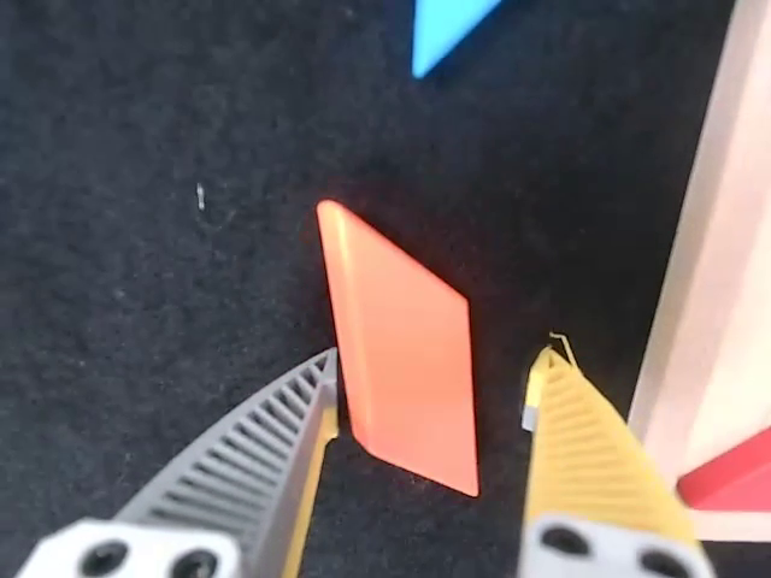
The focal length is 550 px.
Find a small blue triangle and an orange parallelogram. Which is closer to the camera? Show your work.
Small blue triangle: pixel (442, 21), depth ≈ 7.7 cm
Orange parallelogram: pixel (400, 318), depth ≈ 10.1 cm
Depths: 7.7 < 10.1
Answer: small blue triangle
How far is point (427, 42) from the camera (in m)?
0.08
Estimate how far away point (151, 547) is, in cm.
7.0
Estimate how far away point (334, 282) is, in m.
0.10
